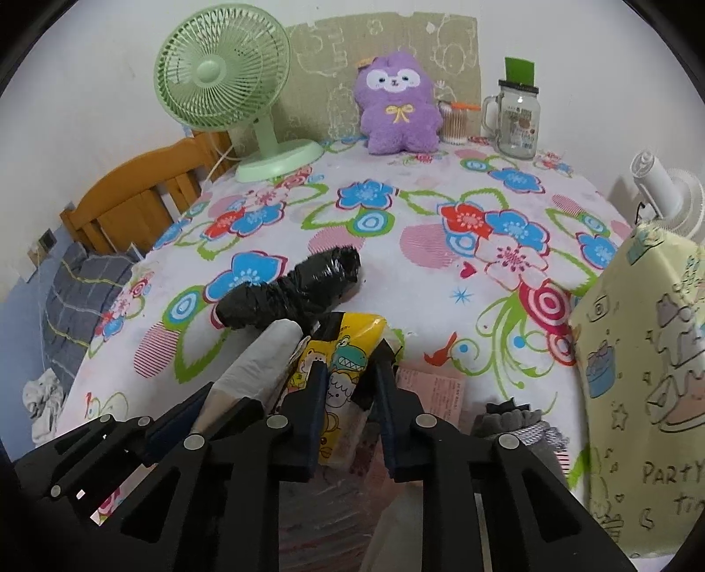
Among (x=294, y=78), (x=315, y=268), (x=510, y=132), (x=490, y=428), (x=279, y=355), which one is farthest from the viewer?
(x=294, y=78)

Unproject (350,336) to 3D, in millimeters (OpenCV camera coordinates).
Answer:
(0, 16, 124)

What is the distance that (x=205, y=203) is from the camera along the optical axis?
15.42 inches

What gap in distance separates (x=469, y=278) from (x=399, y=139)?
11.72 inches

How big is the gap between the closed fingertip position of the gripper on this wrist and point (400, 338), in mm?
54

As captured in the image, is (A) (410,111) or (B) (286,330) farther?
(A) (410,111)

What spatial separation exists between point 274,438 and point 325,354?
0.206 feet

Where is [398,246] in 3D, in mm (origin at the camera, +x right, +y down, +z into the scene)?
(42, -48, 232)

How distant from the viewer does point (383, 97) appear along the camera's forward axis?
34.3 centimetres

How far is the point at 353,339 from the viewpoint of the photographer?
122 millimetres

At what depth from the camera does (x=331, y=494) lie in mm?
112

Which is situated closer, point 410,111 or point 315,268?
point 315,268

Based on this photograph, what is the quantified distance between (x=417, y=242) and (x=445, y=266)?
3.9cm

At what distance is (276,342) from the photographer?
0.147 metres

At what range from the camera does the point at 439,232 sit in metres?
0.237

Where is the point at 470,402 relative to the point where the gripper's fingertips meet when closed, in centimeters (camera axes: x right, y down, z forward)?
(6.7, 2.1, 0.6)

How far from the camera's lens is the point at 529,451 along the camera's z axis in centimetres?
5.8

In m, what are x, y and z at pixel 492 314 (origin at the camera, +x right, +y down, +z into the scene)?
(0.099, 0.009, 0.170)

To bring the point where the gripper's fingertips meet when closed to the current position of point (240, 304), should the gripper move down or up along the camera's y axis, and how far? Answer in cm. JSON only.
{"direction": "up", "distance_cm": 3.5}

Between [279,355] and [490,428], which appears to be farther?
[279,355]

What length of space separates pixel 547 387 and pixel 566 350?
0.115 feet

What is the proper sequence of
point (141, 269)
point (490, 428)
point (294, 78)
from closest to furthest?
point (490, 428) < point (141, 269) < point (294, 78)

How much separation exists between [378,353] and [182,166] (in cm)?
69.1

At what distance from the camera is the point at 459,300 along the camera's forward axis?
0.600 feet

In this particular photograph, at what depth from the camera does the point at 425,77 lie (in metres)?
0.339

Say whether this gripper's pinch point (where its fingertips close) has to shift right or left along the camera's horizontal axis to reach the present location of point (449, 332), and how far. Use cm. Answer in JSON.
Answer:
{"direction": "right", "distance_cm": 6.3}
